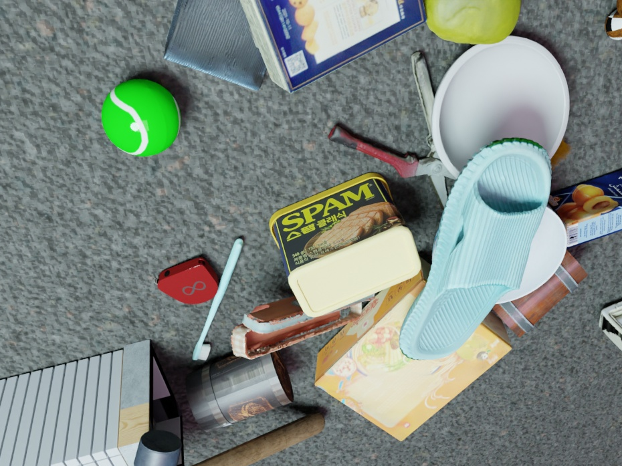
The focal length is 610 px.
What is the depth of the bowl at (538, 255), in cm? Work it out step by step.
Edge pixels: (550, 208), (500, 304)
Physical size ≈ 12.0 cm
Apparent size = √((550 - 500)² + (304 - 208)²) = 108 px
Depth = focal length · physical size / apparent size = 610 · 12.0 / 108 = 67.8 cm
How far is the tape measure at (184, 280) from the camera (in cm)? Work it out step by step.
Edge pixels: (157, 279), (219, 279)
Physical size ≈ 6.8 cm
Apparent size = 219 - 157 = 62 px
Depth = focal length · physical size / apparent size = 610 · 6.8 / 62 = 66.9 cm
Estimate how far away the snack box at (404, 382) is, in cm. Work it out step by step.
Edge pixels: (374, 425), (492, 314)
Physical size ≈ 19.9 cm
Apparent size = √((492 - 374)² + (425 - 314)²) = 162 px
Depth = focal length · physical size / apparent size = 610 · 19.9 / 162 = 74.9 cm
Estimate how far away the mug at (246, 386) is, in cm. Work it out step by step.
Edge pixels: (189, 406), (287, 370)
Physical size ≈ 12.9 cm
Apparent size = √((287 - 189)² + (406 - 370)²) = 104 px
Depth = focal length · physical size / apparent size = 610 · 12.9 / 104 = 75.7 cm
